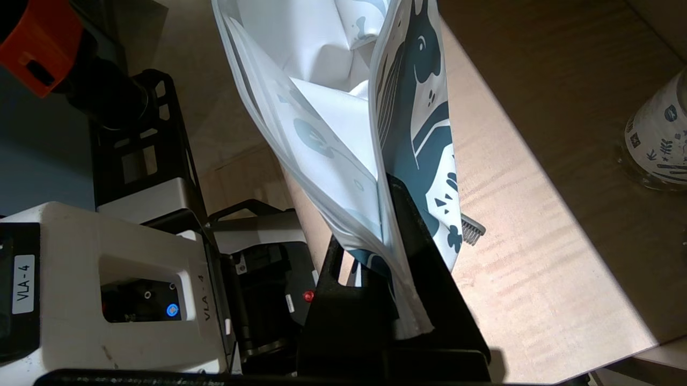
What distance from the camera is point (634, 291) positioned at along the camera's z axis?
24.3cm

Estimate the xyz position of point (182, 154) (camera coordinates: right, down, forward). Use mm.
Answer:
(-259, -60, 545)

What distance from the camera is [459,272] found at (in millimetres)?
270

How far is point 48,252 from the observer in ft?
0.841

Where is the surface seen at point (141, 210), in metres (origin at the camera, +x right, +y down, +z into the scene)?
(-0.303, 0.027, 0.509)

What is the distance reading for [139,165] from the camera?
55.5 cm

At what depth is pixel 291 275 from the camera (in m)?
0.856

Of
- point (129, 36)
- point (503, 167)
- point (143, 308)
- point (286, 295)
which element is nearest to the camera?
point (503, 167)

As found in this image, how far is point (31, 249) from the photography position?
0.248 metres

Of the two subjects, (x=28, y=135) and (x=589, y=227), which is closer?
(x=589, y=227)

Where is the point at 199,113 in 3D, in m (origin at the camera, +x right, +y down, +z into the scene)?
(-0.576, -0.308, 1.360)

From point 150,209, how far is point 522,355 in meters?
0.498

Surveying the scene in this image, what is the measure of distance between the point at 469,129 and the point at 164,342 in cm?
36.4

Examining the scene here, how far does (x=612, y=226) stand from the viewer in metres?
0.261

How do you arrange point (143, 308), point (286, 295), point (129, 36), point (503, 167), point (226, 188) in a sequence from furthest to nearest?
point (129, 36), point (226, 188), point (286, 295), point (143, 308), point (503, 167)

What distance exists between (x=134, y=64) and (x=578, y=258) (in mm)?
1804

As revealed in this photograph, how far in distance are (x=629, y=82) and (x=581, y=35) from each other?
6.2cm

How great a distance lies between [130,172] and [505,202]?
21.52 inches

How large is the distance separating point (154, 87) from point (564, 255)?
24.89 inches

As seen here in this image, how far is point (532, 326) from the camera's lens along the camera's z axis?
24.6 cm

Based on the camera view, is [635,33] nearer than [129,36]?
Yes

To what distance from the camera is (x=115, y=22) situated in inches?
64.58
